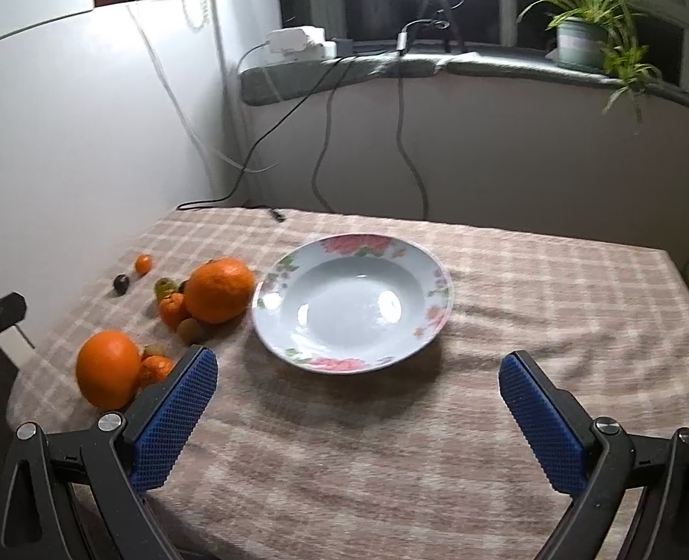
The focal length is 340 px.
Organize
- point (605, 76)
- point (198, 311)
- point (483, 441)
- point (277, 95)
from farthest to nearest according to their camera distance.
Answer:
point (277, 95)
point (605, 76)
point (198, 311)
point (483, 441)

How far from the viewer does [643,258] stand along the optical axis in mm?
324

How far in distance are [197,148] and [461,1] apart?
43.91 inches

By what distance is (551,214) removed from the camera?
2.039 feet

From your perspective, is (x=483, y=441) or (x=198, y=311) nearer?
(x=483, y=441)

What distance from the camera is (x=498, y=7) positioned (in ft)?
2.889

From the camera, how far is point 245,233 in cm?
46.0

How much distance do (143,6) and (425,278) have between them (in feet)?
2.082

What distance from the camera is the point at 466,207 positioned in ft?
2.216

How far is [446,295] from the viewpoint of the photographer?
0.286m

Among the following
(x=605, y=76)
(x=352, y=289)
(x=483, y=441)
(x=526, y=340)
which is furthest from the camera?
(x=605, y=76)

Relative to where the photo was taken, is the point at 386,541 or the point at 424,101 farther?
the point at 424,101

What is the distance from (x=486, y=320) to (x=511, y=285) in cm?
6.1

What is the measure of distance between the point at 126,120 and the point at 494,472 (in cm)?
64.9

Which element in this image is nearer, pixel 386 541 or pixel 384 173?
pixel 386 541

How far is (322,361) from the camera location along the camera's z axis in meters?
0.259

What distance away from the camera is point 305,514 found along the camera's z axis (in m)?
0.185

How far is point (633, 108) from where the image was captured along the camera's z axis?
1.351 feet

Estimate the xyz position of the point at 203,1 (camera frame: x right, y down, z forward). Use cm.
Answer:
(-30.5, -56.9, 48.9)

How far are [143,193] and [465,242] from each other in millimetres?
521

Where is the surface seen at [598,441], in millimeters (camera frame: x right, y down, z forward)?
(59, 40, 57)

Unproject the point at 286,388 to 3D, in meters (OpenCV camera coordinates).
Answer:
(-0.047, 0.088, 0.266)

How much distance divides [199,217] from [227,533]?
46.1cm
